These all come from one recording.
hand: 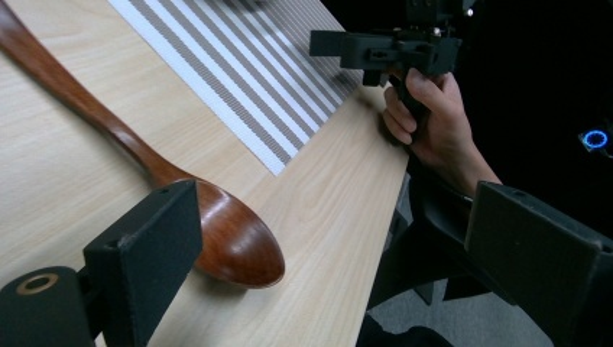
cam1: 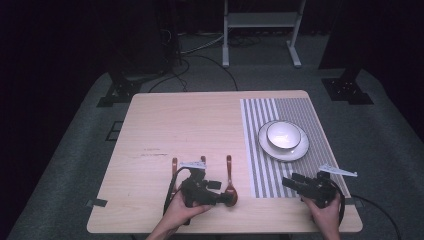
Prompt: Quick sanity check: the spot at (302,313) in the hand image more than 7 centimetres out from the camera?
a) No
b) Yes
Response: b)

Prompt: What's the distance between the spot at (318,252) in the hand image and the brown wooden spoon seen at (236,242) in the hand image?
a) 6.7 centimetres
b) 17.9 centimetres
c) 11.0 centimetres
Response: a)

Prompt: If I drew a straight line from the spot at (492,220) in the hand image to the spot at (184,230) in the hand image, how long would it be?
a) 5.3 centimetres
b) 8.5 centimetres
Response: b)

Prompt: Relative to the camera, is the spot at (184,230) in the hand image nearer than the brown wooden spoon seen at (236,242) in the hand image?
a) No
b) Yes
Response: b)

